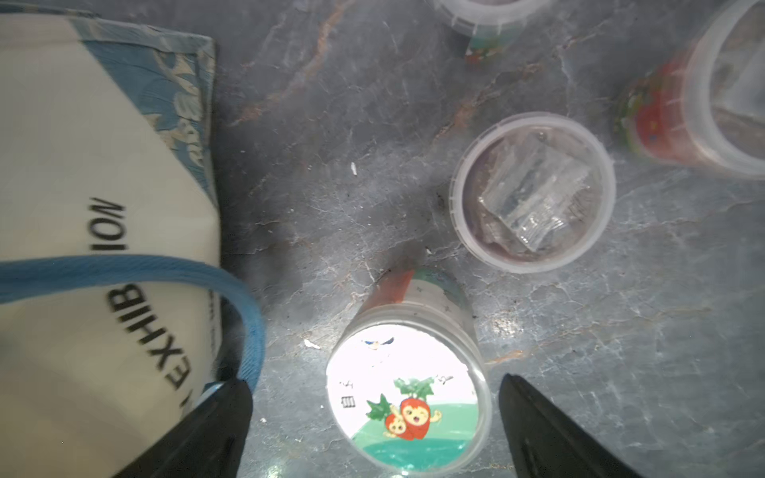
Question: From the wrist camera view, how far is the cartoon-lid seed jar at (x=408, y=397) from the fingertips? Answer in centimeters. A rough figure will do. Spell it out.
Answer: four centimetres

Question: In gripper coordinates, how is the red-banded jar at (x=683, y=103) offset from the fingertips? Answer in centimeters. A rough figure will do. Spell it out.
Answer: right by twelve centimetres, up by nine centimetres, forward by six centimetres

